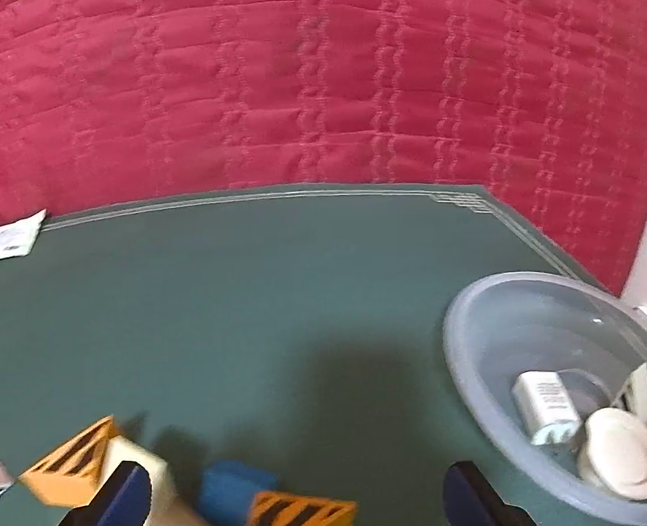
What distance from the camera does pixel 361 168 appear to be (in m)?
0.564

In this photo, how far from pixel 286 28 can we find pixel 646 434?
53.8cm

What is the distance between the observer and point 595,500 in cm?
13.7

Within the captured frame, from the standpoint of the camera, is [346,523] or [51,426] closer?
[346,523]

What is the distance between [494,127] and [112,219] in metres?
0.549

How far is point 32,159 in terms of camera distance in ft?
1.430

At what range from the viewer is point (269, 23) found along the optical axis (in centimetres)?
44.9

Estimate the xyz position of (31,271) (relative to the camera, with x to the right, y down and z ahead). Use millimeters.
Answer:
(-302, -7, 352)

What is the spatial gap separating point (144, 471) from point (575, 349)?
31.9cm

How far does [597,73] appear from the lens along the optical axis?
548 mm

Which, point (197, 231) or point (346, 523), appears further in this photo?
point (197, 231)

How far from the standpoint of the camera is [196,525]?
0.144 metres

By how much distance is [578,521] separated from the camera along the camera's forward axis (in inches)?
6.26

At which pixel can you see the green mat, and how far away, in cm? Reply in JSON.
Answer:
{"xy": [231, 296], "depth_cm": 32.0}

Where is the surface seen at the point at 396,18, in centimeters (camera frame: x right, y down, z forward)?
(9.8, -33.1, 47.2)

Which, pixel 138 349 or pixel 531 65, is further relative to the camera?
pixel 531 65

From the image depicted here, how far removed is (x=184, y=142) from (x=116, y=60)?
147 mm

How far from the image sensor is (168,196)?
512 millimetres
